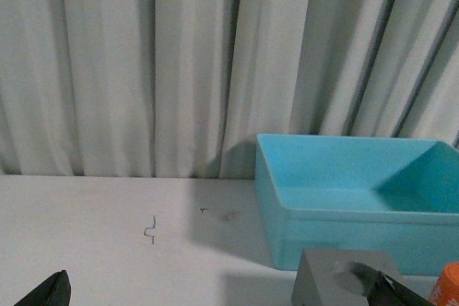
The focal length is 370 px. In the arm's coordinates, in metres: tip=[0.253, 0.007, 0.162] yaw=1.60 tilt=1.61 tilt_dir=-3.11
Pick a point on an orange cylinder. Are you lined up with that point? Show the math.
Orange cylinder: at (457, 289)
Where the gripper would land if lowered straight down: below the picture
Gap right in the picture ≈ 0.268 m
Gap up in the picture ≈ 0.188 m
Picture right, in the arm's axes = (cos(yaw), sin(yaw)) = (cos(1.60), sin(1.60)) = (-0.029, 1.000)
Picture up, in the arm's axes = (-sin(yaw), cos(yaw)) = (-1.000, -0.029)
Move = gap right × picture right + gap up × picture up = 0.268 × (-0.029, 1.000) + 0.188 × (-1.000, -0.029) = (-0.196, 0.263) m
New position = tip + move = (0.253, 0.007) + (-0.196, 0.263) = (0.057, 0.270) m
Distance to move = √((-0.196)² + 0.263²) = 0.328 m
Lined up (within 0.02 m)? 0.328 ≥ 0.02, so no
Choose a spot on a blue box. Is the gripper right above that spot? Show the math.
Blue box: at (344, 239)
Where the gripper would land if lowered straight down: below the picture
Gap right in the picture ≈ 0.198 m
Gap up in the picture ≈ 0.286 m
Picture right, in the arm's axes = (cos(yaw), sin(yaw)) = (cos(1.60), sin(1.60)) = (-0.029, 1.000)
Picture up, in the arm's axes = (-sin(yaw), cos(yaw)) = (-1.000, -0.029)
Move = gap right × picture right + gap up × picture up = 0.198 × (-0.029, 1.000) + 0.286 × (-1.000, -0.029) = (-0.292, 0.190) m
New position = tip + move = (0.253, 0.007) + (-0.292, 0.190) = (-0.039, 0.197) m
Distance to move = √((-0.292)² + 0.190²) = 0.348 m
Lined up (within 0.02 m)? 0.348 ≥ 0.02, so no
